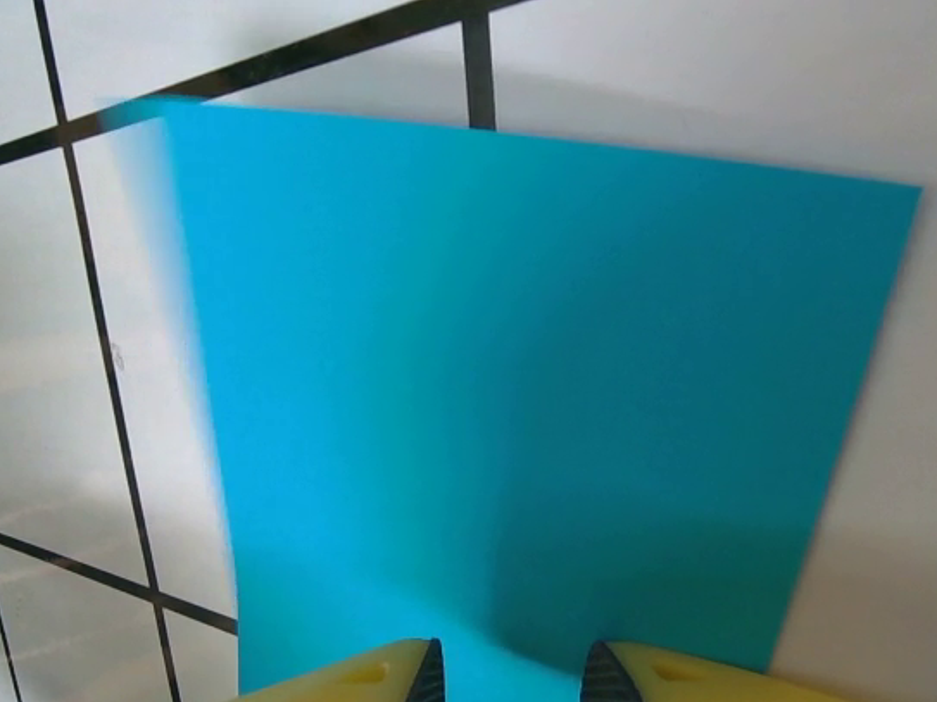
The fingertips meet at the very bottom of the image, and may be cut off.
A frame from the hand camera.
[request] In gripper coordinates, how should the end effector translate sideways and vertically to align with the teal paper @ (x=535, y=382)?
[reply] right: 0.001 meters; up: 0.038 meters
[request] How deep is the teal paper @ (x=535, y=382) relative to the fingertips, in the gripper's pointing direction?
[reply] 0.012 meters
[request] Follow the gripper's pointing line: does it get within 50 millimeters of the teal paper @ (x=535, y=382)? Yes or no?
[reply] yes
